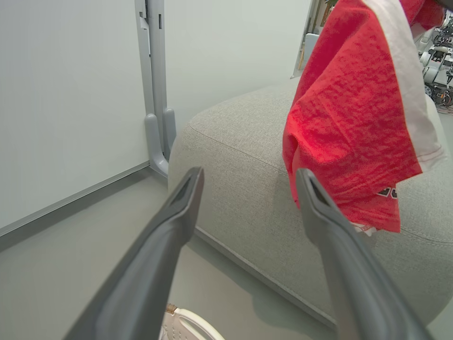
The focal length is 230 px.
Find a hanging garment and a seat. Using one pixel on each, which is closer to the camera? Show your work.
Hanging garment: pixel (355, 118), depth ~ 23.1 cm
Seat: pixel (232, 142), depth ~ 43.9 cm
Depths: 23.1 < 43.9
Closer: hanging garment
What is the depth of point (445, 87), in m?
2.365
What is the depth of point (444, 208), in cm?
32.9
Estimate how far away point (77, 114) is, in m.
0.550
